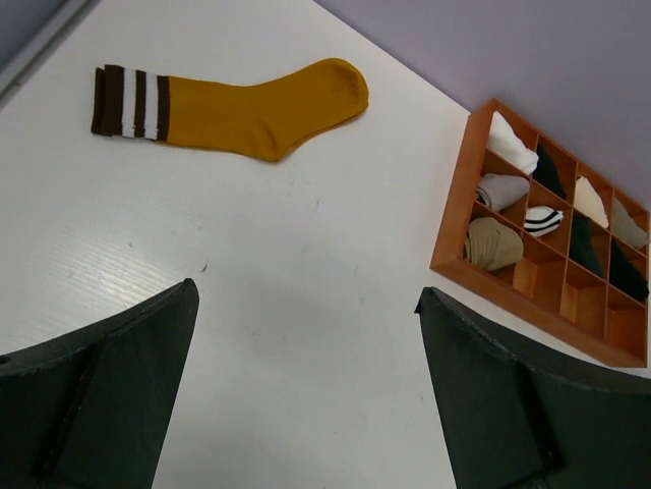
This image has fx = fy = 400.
Q1. Supposing the image were spun a quarter turn four times, would the sock at 262,121 lie to the left or right of the striped cuff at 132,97?
A1. Right.

Q2. In the camera's view, which way would the striped cuff need to slide to line up with the sock at 262,121: right or left?
A2. Right.

